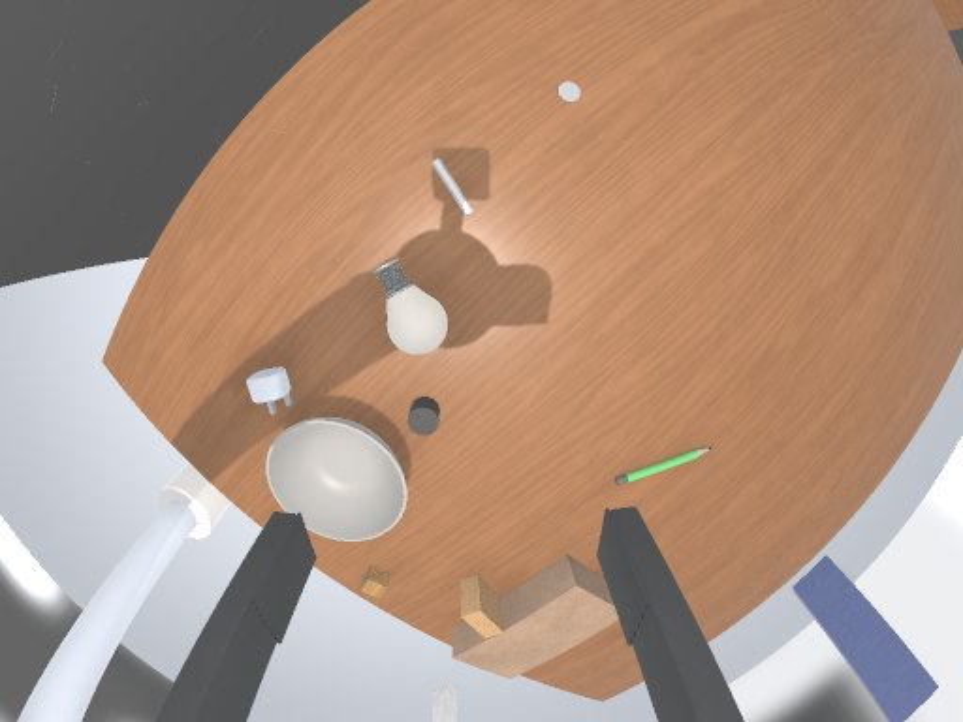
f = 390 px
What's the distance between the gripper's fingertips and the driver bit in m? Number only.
0.289
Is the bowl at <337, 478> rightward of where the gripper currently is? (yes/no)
no
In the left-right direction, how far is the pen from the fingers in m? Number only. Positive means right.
0.223
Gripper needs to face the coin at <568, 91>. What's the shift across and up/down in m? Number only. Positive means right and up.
(0.095, 0.234)
